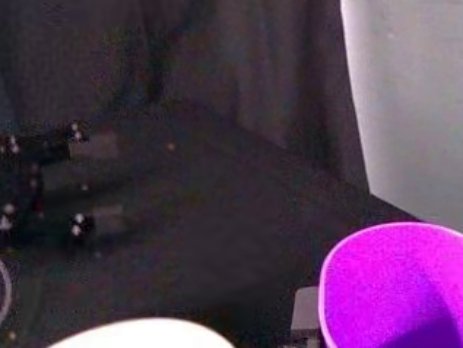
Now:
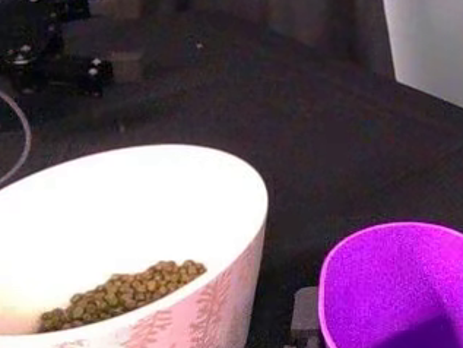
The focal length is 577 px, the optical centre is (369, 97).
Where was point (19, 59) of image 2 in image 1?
[3, 222]
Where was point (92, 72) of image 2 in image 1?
[76, 230]
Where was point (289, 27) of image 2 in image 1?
[260, 112]
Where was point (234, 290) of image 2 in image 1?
out of view
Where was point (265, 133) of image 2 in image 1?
[240, 258]
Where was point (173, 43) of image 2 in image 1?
[145, 142]
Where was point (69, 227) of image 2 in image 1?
out of view
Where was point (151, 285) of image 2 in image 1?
out of view
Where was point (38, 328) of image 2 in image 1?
out of view
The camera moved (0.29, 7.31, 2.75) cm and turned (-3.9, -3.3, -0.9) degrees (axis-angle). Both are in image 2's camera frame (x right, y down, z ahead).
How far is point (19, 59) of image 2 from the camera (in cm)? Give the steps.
Same point in image 1: (3, 222)
Lens distortion: too large to triangulate
Depth by eye ~ 35.1 cm
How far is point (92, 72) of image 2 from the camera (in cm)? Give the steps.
Same point in image 1: (76, 230)
Lens distortion: small
With the camera's turn undone = (76, 230) rotated by (3.9, 3.3, 0.9) degrees = (118, 182)
Shift in y = 182 - 72 = 110 px
Pixels from centre = 182 - 97 = 85 px
Depth = (focal length * move down - pixels from centre * move ahead) / shift = (577 * 7.31 - 85 * 2.75) / 110 = (4217.87 - 233.75) / 110 = 3984.12 / 110 = 36.2 cm
